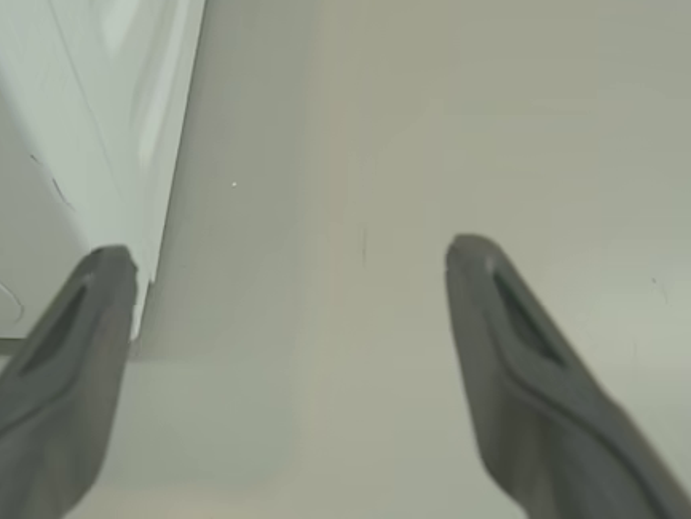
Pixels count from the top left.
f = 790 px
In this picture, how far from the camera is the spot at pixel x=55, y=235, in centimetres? About 34.4 centimetres.
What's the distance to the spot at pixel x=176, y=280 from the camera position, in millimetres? About 500 millimetres.
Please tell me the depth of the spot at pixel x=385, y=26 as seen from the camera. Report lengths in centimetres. About 62.0 centimetres.
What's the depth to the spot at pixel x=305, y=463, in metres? About 0.444 metres.
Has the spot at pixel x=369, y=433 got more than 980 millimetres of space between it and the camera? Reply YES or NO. NO.
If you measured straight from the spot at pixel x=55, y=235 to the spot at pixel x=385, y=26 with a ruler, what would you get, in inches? About 14.3 inches.
